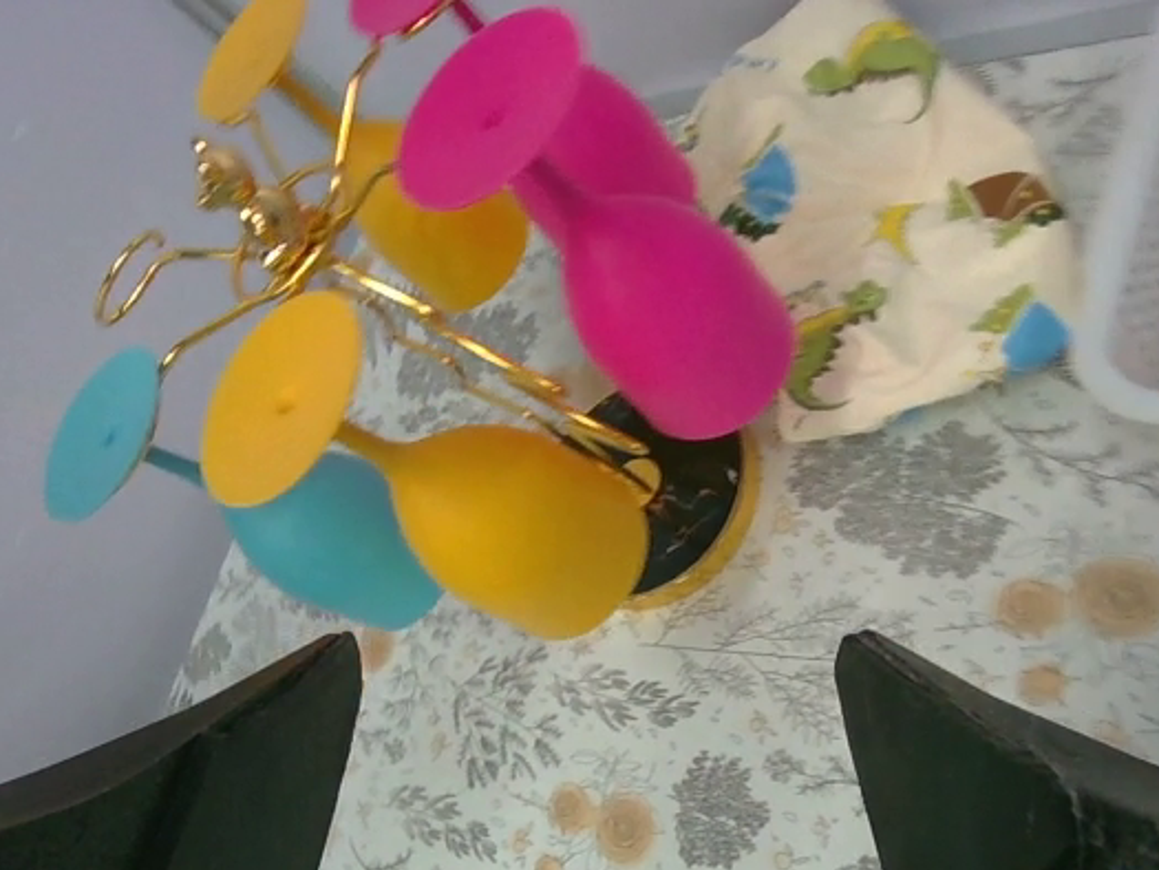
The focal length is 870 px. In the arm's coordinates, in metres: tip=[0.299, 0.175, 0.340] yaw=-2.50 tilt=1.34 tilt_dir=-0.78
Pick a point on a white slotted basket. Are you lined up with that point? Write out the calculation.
White slotted basket: at (1157, 221)
Spot straight below the gripper: (980, 826)
Offset right in the image ≈ 0.128 m
Offset up in the image ≈ 0.230 m
Image right, in the arm's axes = (cos(yaw), sin(yaw)) = (cos(-2.50), sin(-2.50)) = (-0.801, -0.598)
Image up, in the arm's axes = (-sin(yaw), cos(yaw)) = (0.598, -0.801)
Move = offset right * image right + offset up * image up = 0.128 * (-0.801, -0.598) + 0.230 * (0.598, -0.801) = (0.035, -0.261) m
Target = tip + move = (0.299, 0.175) + (0.035, -0.261) = (0.334, -0.086) m
Length of the move = sqrt(0.035^2 + (-0.261)^2) = 0.263 m
Lined up (within 0.02 m)? 0.263 >= 0.02, so no
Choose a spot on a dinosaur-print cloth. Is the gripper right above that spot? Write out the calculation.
Dinosaur-print cloth: at (888, 197)
Spot straight below the gripper: (980, 826)
Offset right in the image ≈ 0.016 m (measured in the arm's xy plane; from this camera angle, the point appears left of the landing spot)
Offset up in the image ≈ 0.345 m
Image right, in the arm's axes = (cos(yaw), sin(yaw)) = (cos(-2.50), sin(-2.50)) = (-0.801, -0.598)
Image up, in the arm's axes = (-sin(yaw), cos(yaw)) = (0.598, -0.801)
Move = offset right * image right + offset up * image up = 0.016 * (-0.801, -0.598) + 0.345 * (0.598, -0.801) = (0.193, -0.286) m
Target = tip + move = (0.299, 0.175) + (0.193, -0.286) = (0.492, -0.111) m
Length of the move = sqrt(0.193^2 + (-0.286)^2) = 0.345 m
Lined up (within 0.02 m)? 0.345 >= 0.02, so no
